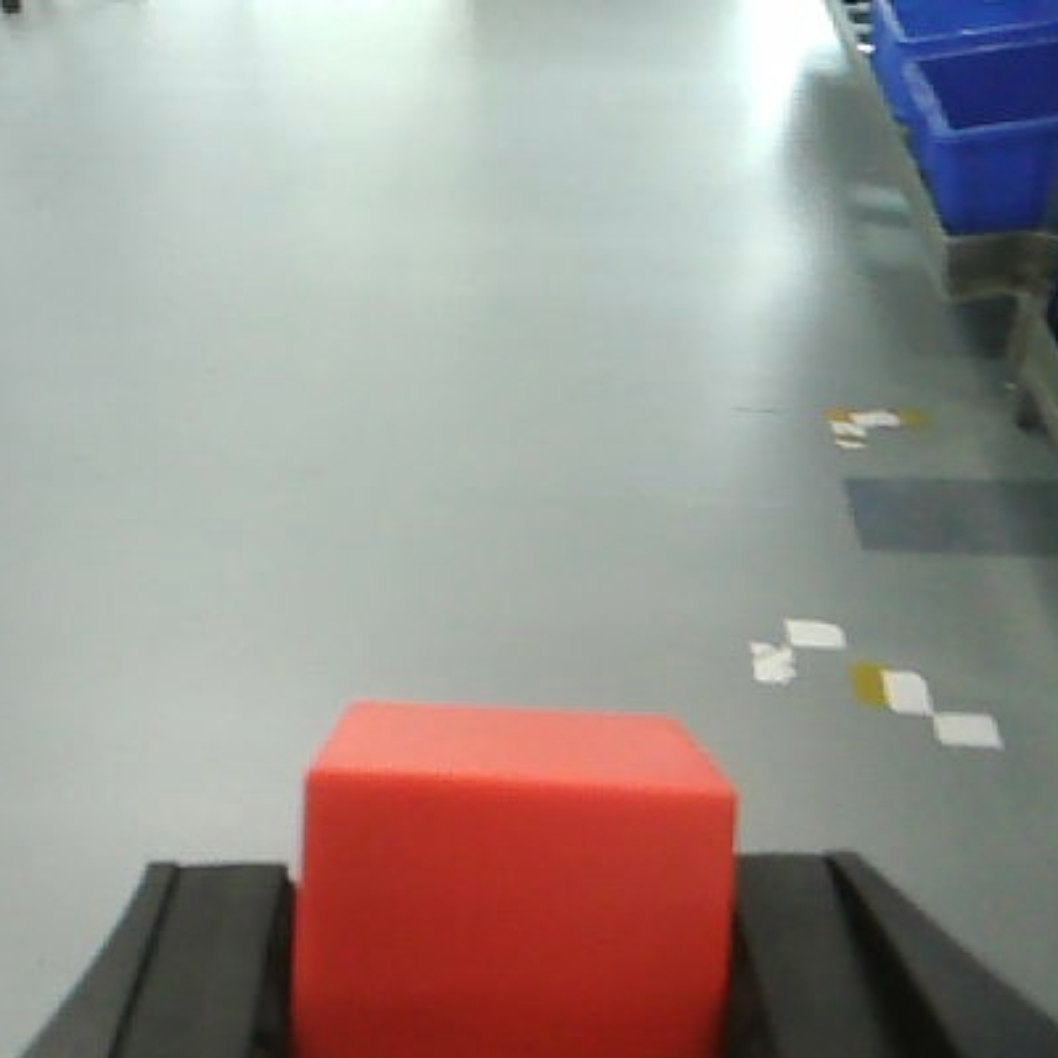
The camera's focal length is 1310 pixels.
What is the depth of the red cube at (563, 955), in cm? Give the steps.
True size ≈ 3.5 cm
Edges: (298, 942), (726, 963)
Size in pixels = √((726 - 298)² + (963 - 942)²) = 429 px
Distance from the camera = focal length · true size / size in pixels = 1310 · 3.5 / 429 = 10.7 cm
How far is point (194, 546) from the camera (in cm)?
178.6
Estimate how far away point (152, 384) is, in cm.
211.4
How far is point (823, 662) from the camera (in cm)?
159.5
